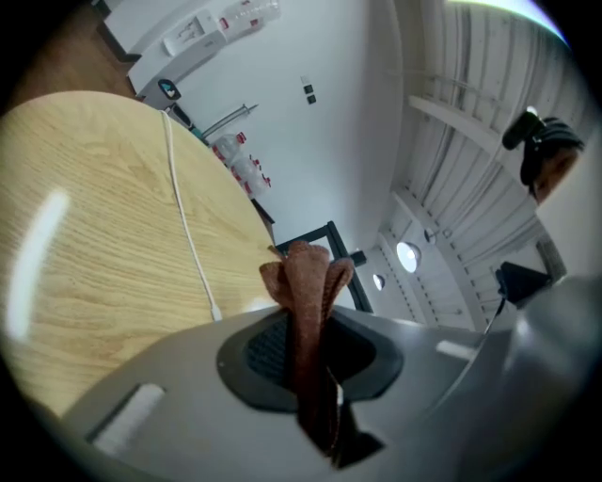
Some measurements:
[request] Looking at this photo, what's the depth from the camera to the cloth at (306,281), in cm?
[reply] It's 9.0 cm away.
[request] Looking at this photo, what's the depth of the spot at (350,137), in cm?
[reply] It's 160.0 cm away.
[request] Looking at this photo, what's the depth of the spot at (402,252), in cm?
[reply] It's 191.1 cm away.
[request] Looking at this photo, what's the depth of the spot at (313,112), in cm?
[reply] It's 127.3 cm away.
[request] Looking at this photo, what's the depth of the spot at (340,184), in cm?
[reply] It's 221.5 cm away.
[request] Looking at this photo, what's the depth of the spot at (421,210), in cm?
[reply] It's 218.8 cm away.
